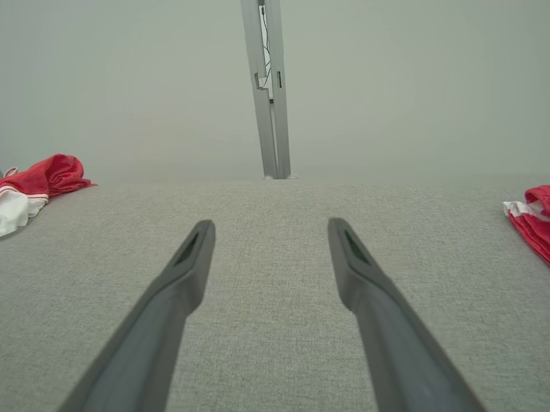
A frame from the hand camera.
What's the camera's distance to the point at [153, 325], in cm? 6.5
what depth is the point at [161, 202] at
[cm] 42.2
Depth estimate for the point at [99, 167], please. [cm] 86.0
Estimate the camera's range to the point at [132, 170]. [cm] 84.6
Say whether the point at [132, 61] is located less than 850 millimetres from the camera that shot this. yes
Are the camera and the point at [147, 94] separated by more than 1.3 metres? no
